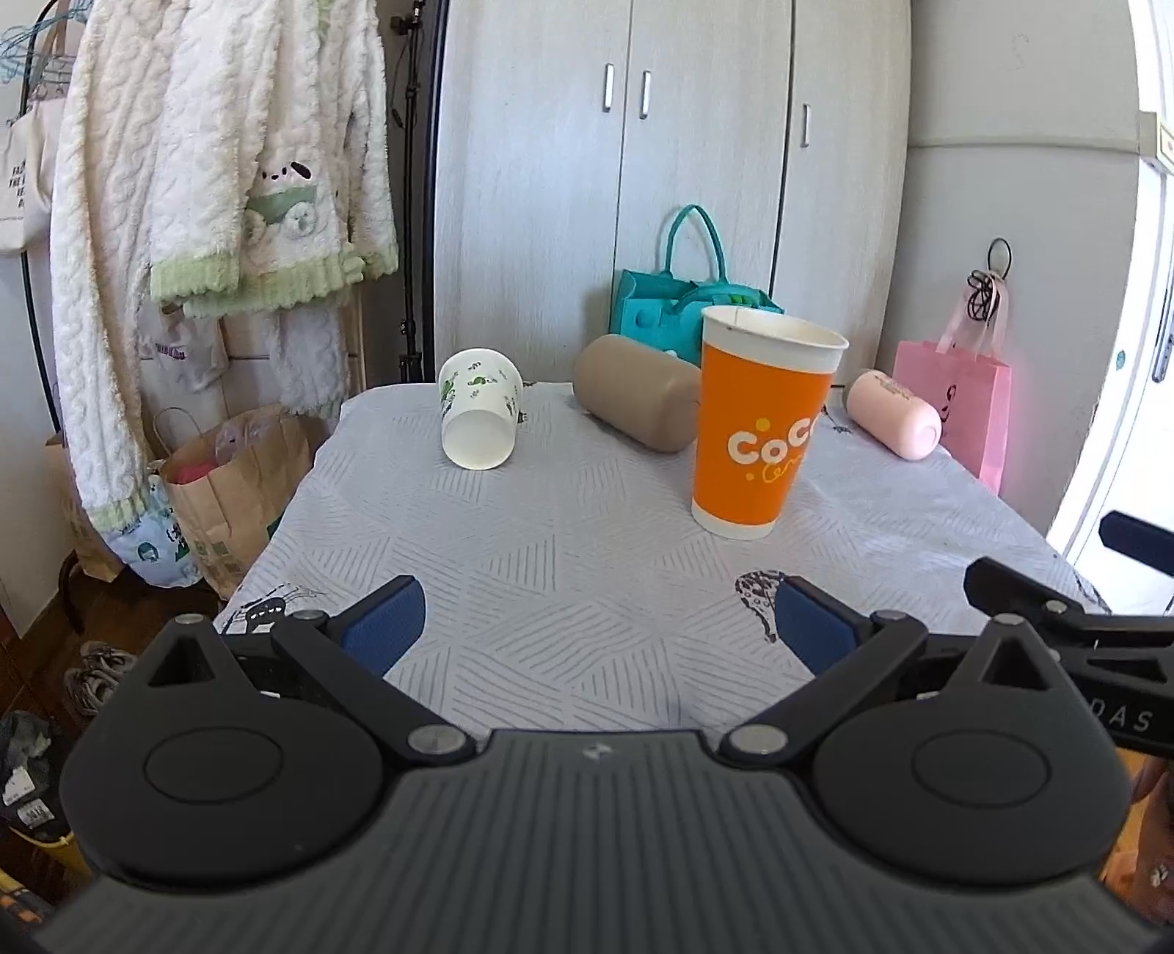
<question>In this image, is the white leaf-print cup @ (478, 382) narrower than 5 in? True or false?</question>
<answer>true</answer>
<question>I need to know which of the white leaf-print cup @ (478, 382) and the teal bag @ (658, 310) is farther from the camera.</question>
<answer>teal bag</answer>
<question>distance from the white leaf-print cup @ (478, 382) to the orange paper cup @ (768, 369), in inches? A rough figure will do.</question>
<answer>8</answer>
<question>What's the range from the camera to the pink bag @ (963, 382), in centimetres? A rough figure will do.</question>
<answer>87</answer>
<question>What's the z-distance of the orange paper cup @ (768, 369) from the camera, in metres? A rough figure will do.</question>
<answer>0.28</answer>
